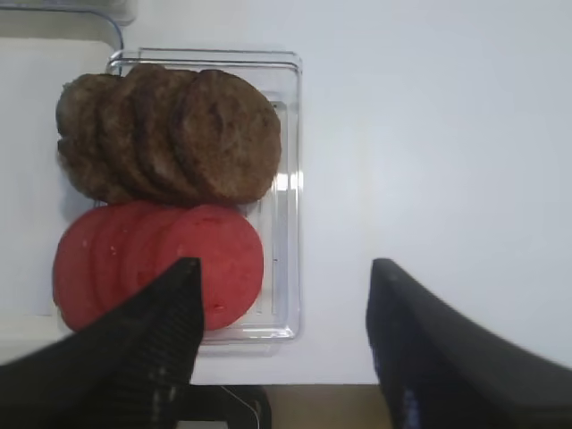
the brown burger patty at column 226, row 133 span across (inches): 3
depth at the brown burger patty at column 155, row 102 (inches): 11
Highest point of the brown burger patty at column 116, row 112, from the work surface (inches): 3
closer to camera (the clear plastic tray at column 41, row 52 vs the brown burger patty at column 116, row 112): brown burger patty
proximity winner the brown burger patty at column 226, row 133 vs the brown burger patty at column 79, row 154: brown burger patty at column 79, row 154
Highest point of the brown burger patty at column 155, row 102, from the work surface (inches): 3
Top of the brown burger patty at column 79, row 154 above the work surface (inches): 3
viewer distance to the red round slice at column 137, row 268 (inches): 11
